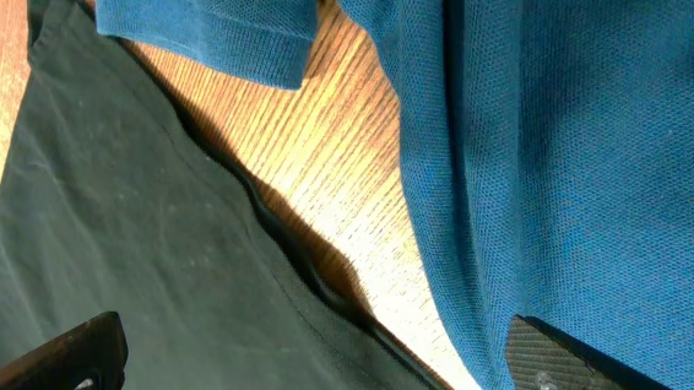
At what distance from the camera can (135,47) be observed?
0.619 ft

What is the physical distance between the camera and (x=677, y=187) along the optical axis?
11.4 cm

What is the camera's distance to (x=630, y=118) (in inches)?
4.47

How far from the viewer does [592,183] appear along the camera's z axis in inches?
4.81

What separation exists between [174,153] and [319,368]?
12.6 centimetres

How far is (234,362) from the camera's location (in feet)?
0.697

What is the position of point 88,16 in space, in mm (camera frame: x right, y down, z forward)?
(-134, -93, 196)

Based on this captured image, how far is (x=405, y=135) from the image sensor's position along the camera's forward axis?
12.5 centimetres

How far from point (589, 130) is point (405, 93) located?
0.054m

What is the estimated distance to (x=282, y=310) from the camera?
0.620 feet

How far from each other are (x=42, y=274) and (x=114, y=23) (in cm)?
21.3

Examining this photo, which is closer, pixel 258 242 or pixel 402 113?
pixel 402 113

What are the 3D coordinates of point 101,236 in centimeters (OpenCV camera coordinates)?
(-15.3, 2.6, 23.9)

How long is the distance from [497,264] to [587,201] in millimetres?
33

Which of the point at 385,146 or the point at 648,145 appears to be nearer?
the point at 648,145

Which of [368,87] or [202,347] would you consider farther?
[202,347]

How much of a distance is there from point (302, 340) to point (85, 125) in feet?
0.564

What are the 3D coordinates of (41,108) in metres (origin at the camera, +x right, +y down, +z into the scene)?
(-0.190, -0.054, 0.233)

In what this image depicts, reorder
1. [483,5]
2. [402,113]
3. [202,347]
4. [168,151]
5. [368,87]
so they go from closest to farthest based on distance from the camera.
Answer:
[483,5]
[402,113]
[368,87]
[168,151]
[202,347]

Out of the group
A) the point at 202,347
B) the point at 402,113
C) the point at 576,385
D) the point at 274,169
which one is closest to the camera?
the point at 576,385

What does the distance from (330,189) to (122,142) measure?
0.128m

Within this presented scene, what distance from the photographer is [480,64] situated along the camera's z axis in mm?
108

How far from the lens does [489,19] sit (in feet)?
0.338
